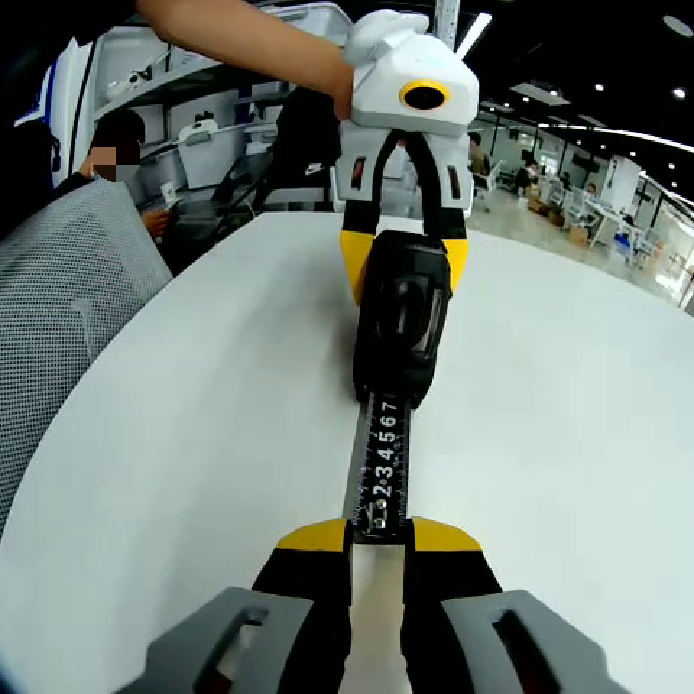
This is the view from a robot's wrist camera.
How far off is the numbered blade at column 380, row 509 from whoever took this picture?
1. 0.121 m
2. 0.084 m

1.

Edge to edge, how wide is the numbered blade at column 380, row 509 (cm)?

2.0 cm

